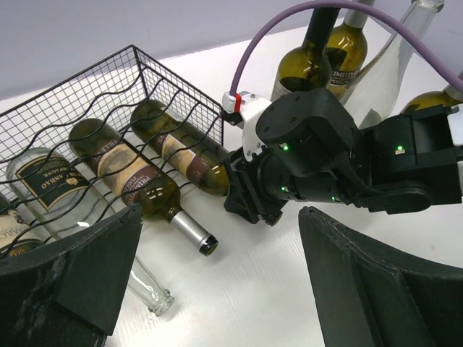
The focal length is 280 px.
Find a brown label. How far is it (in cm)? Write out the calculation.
Location: (119, 155)
Opposite edges: (106, 183), (136, 153)
Size in the image = sqrt((136 - 106)**2 + (183 - 153)**2) = 42 px
Physical size ~ 6.2 cm
Depth = focal length * physical size / size in the image = 280 * 6.2 / 42 = 41.3 cm
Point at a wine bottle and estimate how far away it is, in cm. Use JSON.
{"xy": [197, 163], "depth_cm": 42.0}
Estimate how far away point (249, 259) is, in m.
0.43
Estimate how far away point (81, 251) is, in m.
0.09
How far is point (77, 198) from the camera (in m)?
0.38
